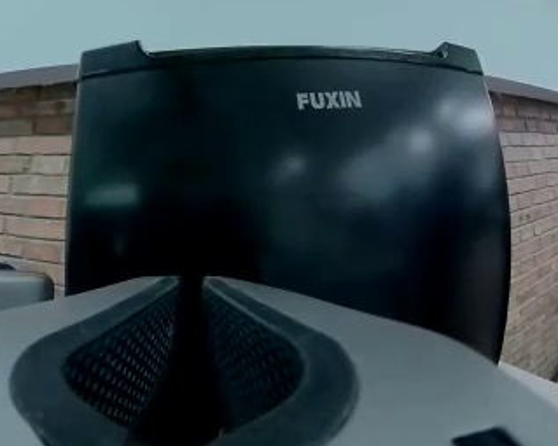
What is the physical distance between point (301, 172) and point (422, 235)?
0.107 metres

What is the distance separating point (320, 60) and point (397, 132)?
8.1 cm

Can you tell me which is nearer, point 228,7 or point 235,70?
point 235,70

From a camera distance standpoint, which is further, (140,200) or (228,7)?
(228,7)

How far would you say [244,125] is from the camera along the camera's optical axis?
0.179 meters

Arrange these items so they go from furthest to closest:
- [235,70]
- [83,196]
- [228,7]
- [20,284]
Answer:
[228,7], [235,70], [83,196], [20,284]

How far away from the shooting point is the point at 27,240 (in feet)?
1.684

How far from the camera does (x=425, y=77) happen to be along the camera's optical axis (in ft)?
0.718

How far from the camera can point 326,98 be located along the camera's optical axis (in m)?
0.189

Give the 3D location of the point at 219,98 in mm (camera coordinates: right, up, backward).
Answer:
(-40, 89, -174)

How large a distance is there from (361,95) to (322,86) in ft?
0.103

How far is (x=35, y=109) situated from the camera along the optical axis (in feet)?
1.609

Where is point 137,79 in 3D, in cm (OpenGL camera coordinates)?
(-10.3, 10.7, -15.9)

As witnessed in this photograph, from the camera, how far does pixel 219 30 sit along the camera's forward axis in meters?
0.515

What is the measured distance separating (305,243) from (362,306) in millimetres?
65

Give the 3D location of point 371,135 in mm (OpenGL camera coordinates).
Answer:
(69, 59, -189)

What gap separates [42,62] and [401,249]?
78.7 cm

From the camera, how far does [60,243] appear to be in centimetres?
54.3

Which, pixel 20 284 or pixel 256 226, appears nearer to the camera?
pixel 20 284

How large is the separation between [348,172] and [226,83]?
108 millimetres

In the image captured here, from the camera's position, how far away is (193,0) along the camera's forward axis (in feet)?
1.608

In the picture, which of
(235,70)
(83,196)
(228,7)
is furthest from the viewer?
(228,7)

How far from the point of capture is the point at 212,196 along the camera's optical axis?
6.56 inches
